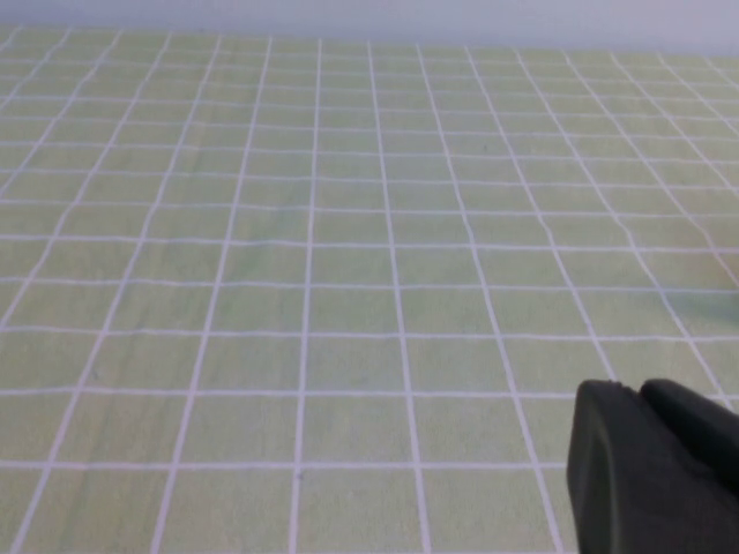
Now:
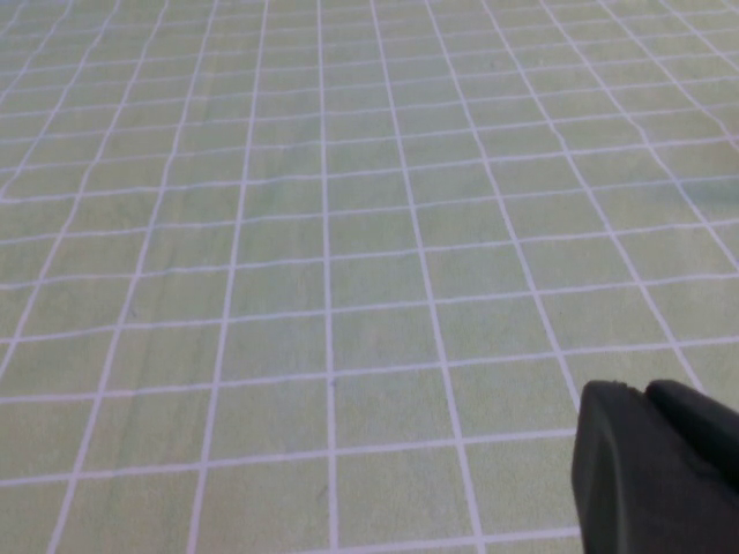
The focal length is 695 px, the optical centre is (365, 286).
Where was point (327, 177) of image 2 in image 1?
[312, 246]
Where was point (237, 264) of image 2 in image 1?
[211, 331]
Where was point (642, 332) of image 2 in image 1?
hidden
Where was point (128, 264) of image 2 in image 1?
[96, 320]
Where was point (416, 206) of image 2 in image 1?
[400, 286]
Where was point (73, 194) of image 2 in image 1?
[47, 236]
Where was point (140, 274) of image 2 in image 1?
[107, 331]
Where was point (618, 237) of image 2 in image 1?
[601, 343]
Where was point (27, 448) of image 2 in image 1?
out of view
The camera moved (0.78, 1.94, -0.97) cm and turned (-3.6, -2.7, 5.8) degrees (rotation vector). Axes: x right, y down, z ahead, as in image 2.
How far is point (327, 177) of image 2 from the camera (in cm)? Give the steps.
Match in image 1: (312, 246)
Lens distortion: small
Without the rotation = (312, 246) rotated by (3.6, 2.7, -5.8) degrees = (339, 206)
Shift in y = 206 - 177 = 29 px
Pixels from centre = 206 - 286 = -80 px
Depth = (focal length * move down - pixels from centre * move ahead) / shift = (695 * 1.94 - (-80) * (-0.97)) / 29 = (1348.3 - 77.6) / 29 = 1270.7 / 29 = 43.8 cm
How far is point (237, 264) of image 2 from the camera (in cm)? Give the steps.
Match in image 1: (211, 331)
Lens distortion: small
Without the rotation = (211, 331) rotated by (3.6, 2.7, -5.8) degrees = (248, 301)
Shift in y = 301 - 264 = 37 px
Pixels from centre = 301 - 286 = 15 px
Depth = (focal length * move down - pixels from centre * move ahead) / shift = (695 * 1.94 - 15 * (-0.97)) / 37 = (1348.3 - (-14.55)) / 37 = 1362.85 / 37 = 36.8 cm
